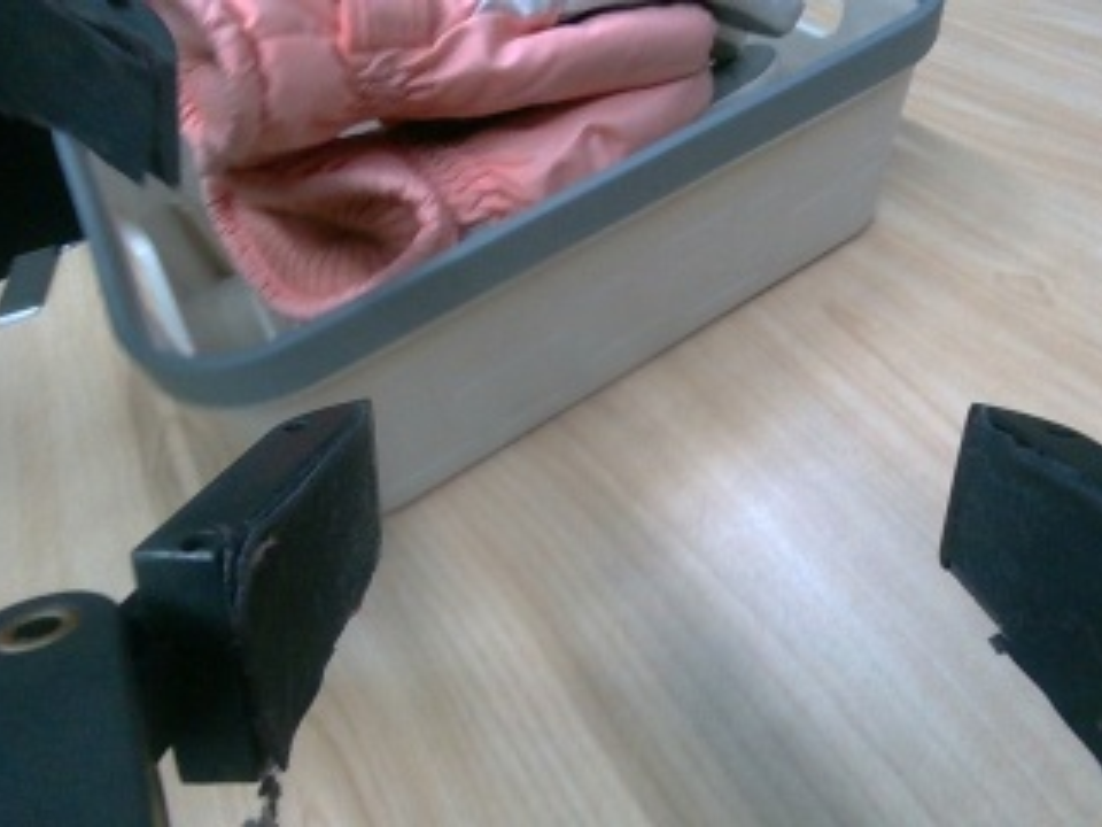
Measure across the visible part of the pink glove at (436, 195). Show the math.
Real size ≈ 14.0 cm
Endpoints: (234, 255), (686, 122)
Size in pixels = √((686 − 234)² + (255 − 122)²) = 471 px
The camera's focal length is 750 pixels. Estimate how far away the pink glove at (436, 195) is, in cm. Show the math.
Depth = focal length × real size / size in pixels = 750 × 14.0 / 471 = 22.3 cm
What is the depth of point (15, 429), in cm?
29.3
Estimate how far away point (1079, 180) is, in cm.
29.1
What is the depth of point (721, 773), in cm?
18.4
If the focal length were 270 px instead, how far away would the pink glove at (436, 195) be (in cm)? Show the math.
Depth = focal length × real size / size in pixels = 270 × 14.0 / 471 = 8.0 cm
